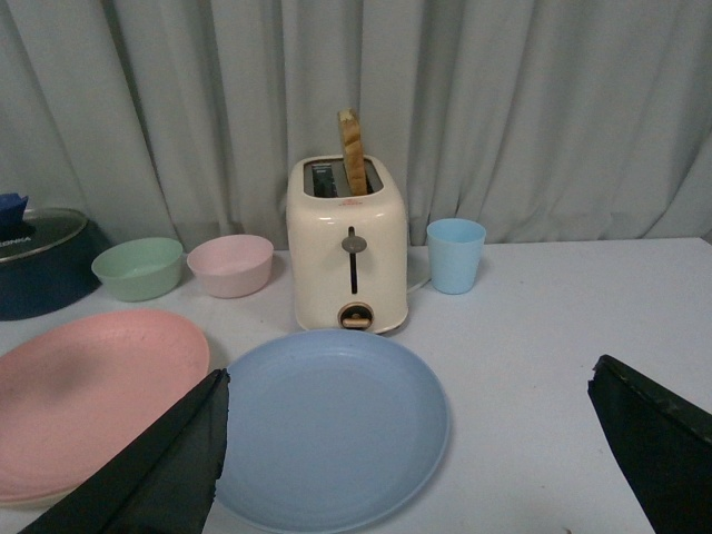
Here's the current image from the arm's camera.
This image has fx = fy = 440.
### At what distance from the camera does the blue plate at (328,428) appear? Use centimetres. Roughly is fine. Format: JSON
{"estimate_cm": 40}

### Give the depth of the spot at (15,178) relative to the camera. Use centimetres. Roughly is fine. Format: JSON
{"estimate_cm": 62}

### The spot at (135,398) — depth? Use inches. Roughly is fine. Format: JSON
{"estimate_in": 17}

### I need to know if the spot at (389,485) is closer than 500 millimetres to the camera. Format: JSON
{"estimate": true}

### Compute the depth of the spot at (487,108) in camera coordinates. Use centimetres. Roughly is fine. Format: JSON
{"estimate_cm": 58}

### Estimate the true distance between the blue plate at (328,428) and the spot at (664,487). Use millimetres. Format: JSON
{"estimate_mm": 351}

